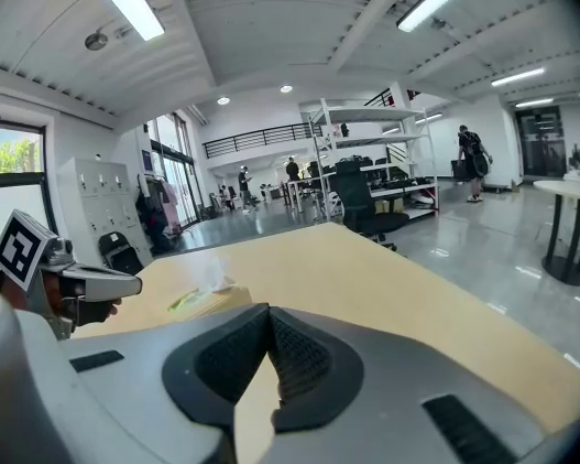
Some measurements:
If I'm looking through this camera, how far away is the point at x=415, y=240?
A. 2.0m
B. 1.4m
A. 2.0m
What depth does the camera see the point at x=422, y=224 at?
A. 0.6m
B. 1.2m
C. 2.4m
C. 2.4m
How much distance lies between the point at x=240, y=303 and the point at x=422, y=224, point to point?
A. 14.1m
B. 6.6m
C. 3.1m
C. 3.1m
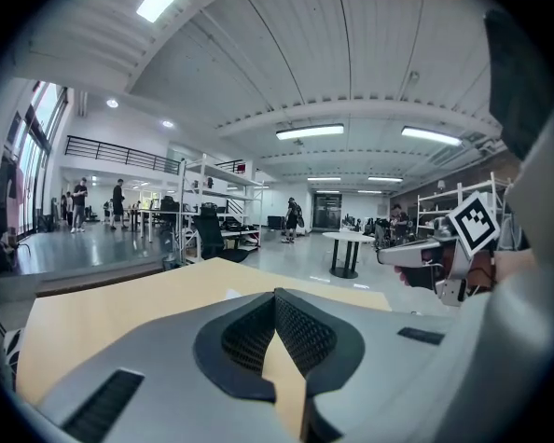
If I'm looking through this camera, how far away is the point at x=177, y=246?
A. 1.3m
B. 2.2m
B. 2.2m
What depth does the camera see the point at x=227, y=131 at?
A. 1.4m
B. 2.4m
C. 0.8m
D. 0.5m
B. 2.4m
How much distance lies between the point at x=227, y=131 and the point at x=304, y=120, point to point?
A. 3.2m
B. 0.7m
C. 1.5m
C. 1.5m
